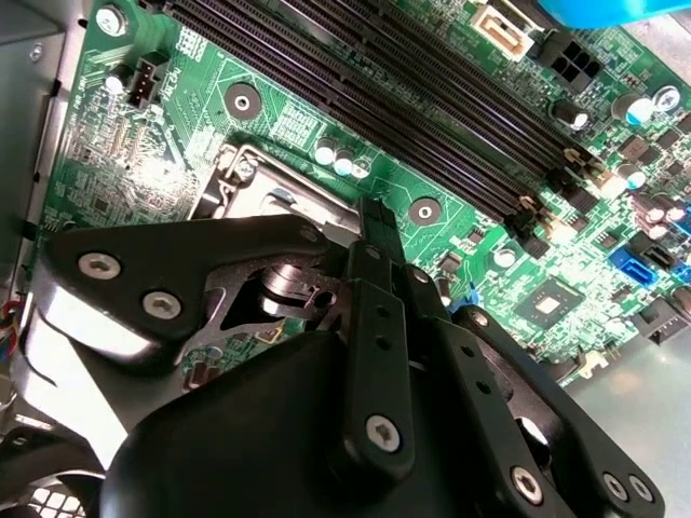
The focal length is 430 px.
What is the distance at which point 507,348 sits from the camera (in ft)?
0.372

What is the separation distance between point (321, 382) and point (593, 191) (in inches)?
4.32

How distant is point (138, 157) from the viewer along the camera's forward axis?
0.495ft

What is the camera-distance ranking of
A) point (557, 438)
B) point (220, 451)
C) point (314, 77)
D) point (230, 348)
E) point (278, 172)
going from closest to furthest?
1. point (220, 451)
2. point (557, 438)
3. point (314, 77)
4. point (278, 172)
5. point (230, 348)

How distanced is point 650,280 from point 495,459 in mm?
139

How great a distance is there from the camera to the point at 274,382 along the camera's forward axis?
7.2cm

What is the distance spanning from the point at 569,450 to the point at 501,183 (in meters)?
0.089

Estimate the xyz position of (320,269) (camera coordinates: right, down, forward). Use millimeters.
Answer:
(-6, 3, 115)

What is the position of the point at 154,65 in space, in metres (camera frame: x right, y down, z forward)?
(-0.056, -0.056, 0.125)

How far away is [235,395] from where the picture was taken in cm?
6.6

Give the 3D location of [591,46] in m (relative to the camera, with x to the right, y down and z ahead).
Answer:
(0.074, -0.063, 0.127)

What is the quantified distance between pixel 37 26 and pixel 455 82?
0.418ft

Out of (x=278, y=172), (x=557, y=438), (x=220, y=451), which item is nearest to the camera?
(x=220, y=451)

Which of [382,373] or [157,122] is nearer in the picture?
[382,373]

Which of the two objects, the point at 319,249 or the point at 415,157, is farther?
the point at 415,157

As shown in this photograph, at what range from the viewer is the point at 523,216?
5.85 inches

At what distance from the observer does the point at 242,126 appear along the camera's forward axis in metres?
0.144

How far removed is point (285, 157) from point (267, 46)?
0.037 metres

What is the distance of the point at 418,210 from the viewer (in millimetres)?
160

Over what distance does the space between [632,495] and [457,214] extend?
4.02 inches

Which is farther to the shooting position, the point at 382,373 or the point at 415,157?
the point at 415,157

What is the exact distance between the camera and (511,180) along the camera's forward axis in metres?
0.146

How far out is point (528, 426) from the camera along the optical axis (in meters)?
0.101
